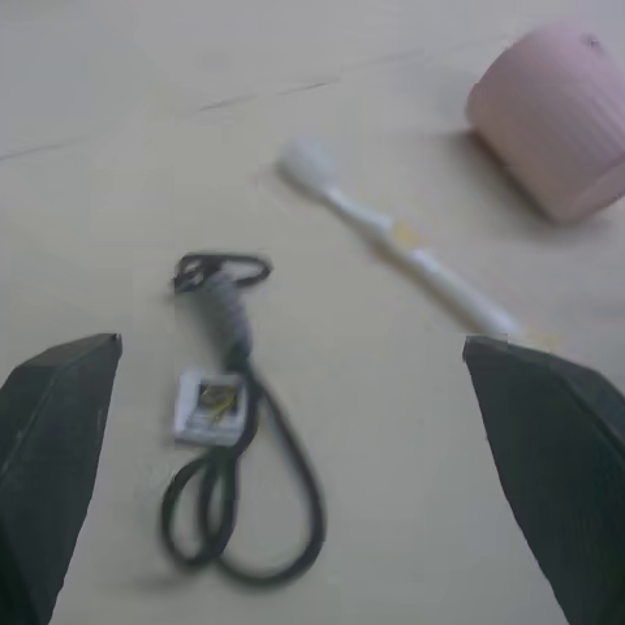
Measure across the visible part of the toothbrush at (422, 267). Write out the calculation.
True span: about 15.4 cm
Edges: (288, 147), (500, 337)
Apparent span = sqrt((500 - 288)^2 + (337 - 147)^2) = 285 px
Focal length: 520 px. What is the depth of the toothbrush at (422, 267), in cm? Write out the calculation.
Distance = focal length * true span / apparent span = 520 * 15.4 / 285 = 28.1 cm
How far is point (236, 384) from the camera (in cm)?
19.9
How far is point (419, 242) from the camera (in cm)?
26.8
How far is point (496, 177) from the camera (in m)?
0.316
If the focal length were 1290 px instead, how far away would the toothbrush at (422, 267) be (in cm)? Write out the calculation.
Distance = focal length * true span / apparent span = 1290 * 15.4 / 285 = 69.7 cm
